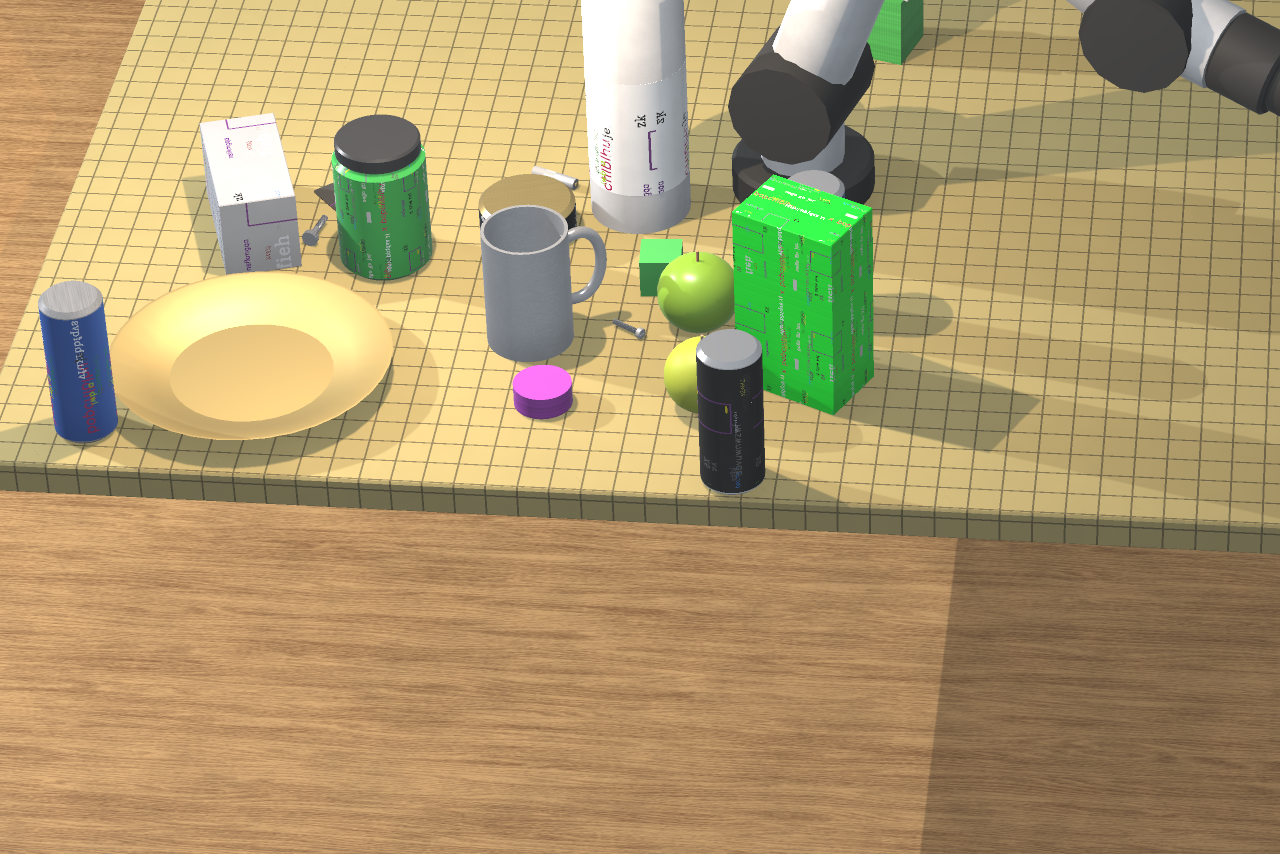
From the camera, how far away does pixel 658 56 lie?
4.116 meters

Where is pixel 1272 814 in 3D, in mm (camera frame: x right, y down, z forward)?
(589, 361, 4485)

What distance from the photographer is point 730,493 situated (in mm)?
3911

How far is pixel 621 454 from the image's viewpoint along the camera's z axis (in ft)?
13.012

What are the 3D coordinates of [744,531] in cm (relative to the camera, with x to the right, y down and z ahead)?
(10.5, 10.5, 485.4)

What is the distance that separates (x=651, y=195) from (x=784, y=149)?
0.402 feet

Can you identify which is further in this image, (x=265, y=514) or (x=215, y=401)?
(x=265, y=514)

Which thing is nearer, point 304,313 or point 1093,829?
point 304,313

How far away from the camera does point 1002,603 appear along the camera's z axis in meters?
4.747

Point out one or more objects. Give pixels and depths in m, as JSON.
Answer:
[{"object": "cube", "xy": [656, 262], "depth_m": 4.122}, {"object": "jar", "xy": [381, 197], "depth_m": 4.118}]

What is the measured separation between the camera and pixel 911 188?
4262 mm

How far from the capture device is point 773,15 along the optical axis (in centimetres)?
450.0

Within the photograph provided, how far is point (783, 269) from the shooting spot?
12.926 feet

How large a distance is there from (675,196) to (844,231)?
0.334 m

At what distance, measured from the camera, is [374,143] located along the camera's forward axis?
4121 mm

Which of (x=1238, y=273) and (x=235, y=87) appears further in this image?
(x=235, y=87)

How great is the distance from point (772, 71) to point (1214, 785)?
85.8 centimetres

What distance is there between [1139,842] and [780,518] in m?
0.715
